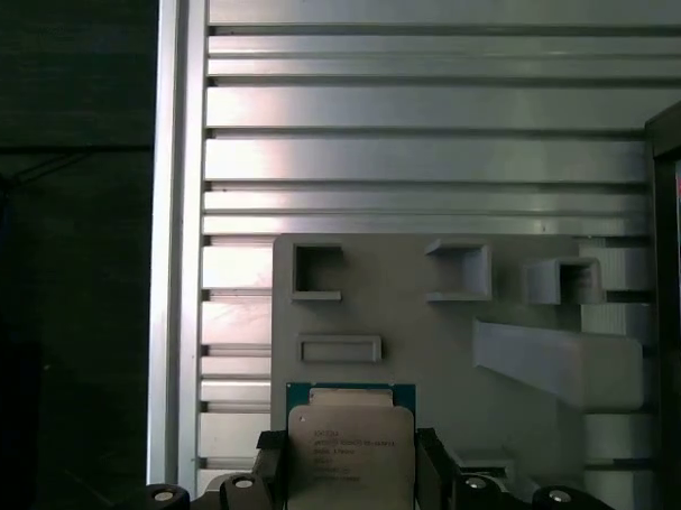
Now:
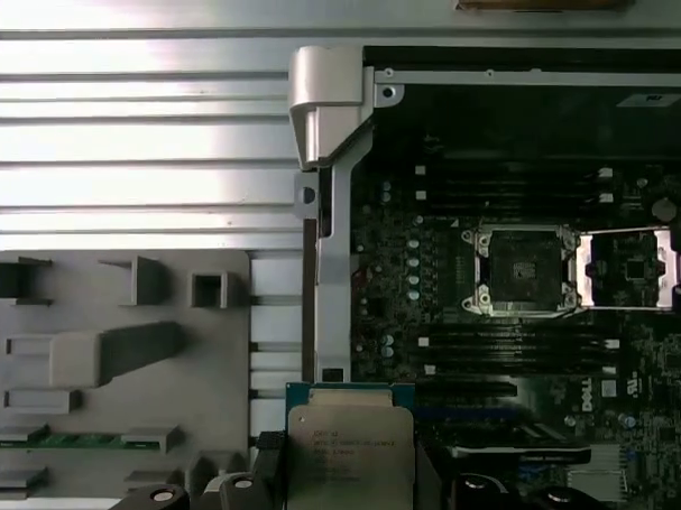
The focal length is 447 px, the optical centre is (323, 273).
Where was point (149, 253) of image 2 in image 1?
[463, 239]
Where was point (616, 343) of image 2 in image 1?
out of view
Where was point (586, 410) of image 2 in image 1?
out of view
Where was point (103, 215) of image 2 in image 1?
[400, 192]
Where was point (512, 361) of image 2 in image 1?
out of view
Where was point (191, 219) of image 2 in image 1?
[506, 199]
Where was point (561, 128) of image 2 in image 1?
out of view
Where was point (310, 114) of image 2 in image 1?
out of view
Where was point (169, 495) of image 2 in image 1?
on the gripper
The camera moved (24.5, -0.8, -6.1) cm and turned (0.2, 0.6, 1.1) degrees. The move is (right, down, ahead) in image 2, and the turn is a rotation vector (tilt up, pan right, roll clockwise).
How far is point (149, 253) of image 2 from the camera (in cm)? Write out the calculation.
In image 1: (463, 239)
Lens distortion: small
Corrected for the turn = (463, 239) rotated by (-0.2, -0.6, -1.1) degrees = (457, 238)
Shift in x = 457 - 149 = 308 px
Pixels from centre = 457 - 323 = 134 px
Depth = (focal length * move right - pixels from centre * move ahead) / shift = (447 * 24.5 - 134 * (-6.1)) / 308 = (10951.5 - (-817.4)) / 308 = 11768.9 / 308 = 38.2 cm
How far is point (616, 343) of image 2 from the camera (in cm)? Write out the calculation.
In image 1: out of view, so can't triangulate
Estimated depth ≈ 33.9 cm
